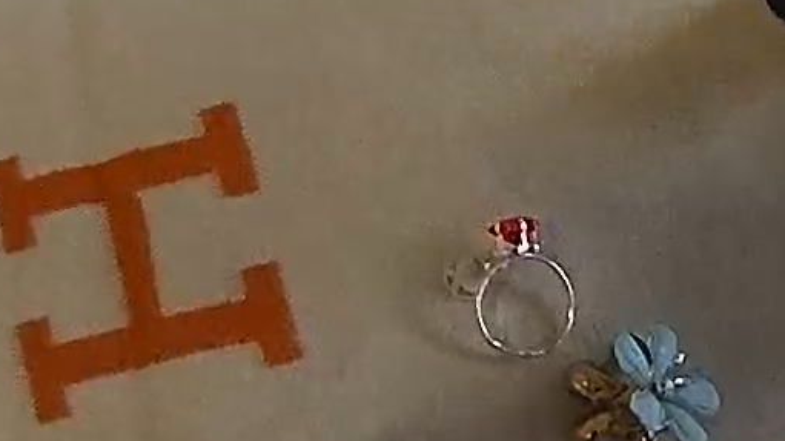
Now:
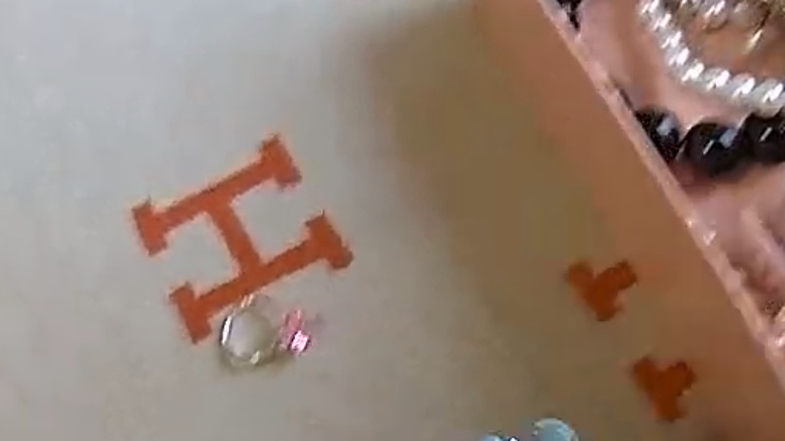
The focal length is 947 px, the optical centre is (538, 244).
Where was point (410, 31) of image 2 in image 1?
out of view
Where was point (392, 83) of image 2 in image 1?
out of view
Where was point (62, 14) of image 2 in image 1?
out of view
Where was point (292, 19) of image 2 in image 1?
out of view
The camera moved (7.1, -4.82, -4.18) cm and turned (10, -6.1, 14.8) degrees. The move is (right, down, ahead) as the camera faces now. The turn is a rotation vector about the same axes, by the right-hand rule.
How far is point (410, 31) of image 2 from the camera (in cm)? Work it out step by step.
Same point in image 1: out of view, so can't triangulate
Estimated depth ≈ 26.3 cm
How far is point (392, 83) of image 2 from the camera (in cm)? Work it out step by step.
Same point in image 1: out of view, so can't triangulate
Estimated depth ≈ 25.4 cm
